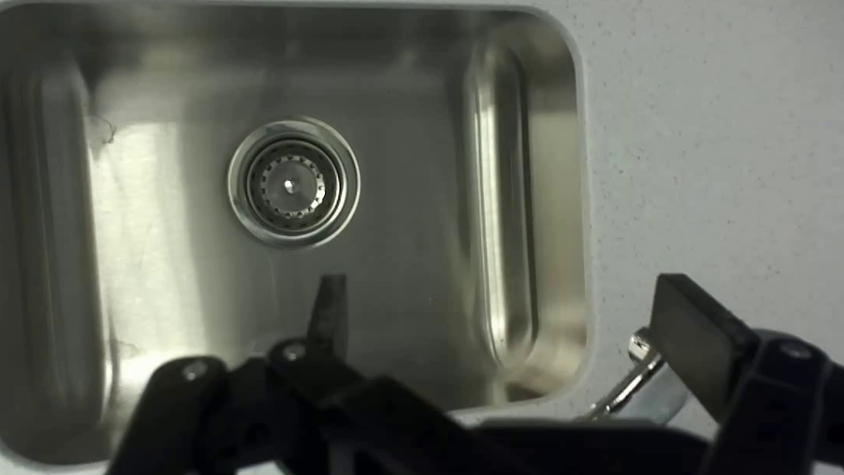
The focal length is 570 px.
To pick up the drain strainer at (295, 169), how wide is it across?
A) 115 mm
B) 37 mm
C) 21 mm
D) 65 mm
A
